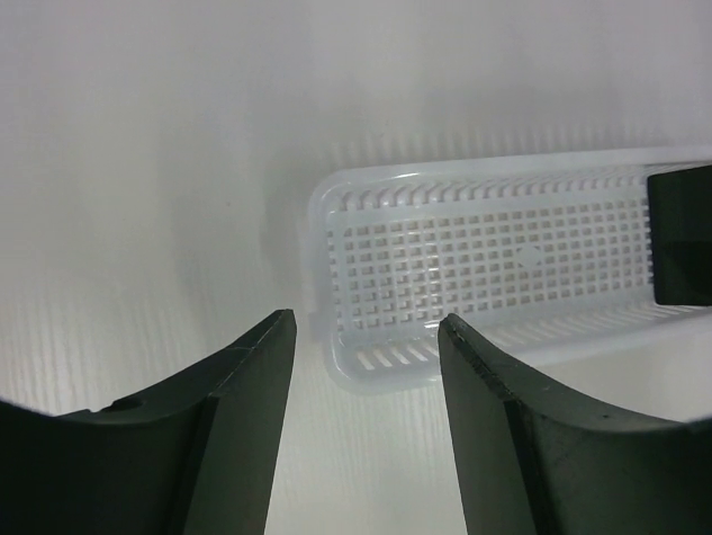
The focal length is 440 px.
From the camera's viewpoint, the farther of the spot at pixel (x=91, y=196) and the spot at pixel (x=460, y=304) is the spot at pixel (x=460, y=304).
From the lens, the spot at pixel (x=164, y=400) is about 7.5 cm away.
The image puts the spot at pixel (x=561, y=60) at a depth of 27.6 cm.
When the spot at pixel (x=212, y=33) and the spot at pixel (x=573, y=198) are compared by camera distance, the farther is the spot at pixel (x=573, y=198).
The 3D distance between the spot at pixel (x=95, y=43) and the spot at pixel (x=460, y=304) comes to 23.8 cm.
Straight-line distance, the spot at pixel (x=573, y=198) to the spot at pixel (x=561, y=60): 8.9 cm.
